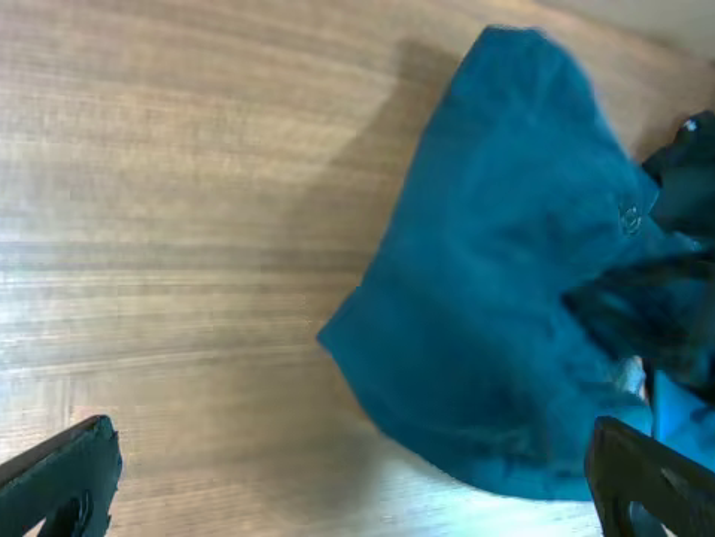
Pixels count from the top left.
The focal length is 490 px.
The camera sees the spot at pixel (276, 460) at a depth of 26.1 centimetres.
The spot at pixel (70, 285) sits 22.9 centimetres from the camera.
The spot at pixel (358, 73) has a depth from the camera of 31.2 centimetres.
Of the spot at pixel (191, 452) and the spot at pixel (586, 29), the one sitting further away is the spot at pixel (586, 29).
The z-distance from the camera to the spot at pixel (623, 461) is 8.3 centimetres.
The camera sees the spot at pixel (559, 258) at a depth of 26.1 centimetres.
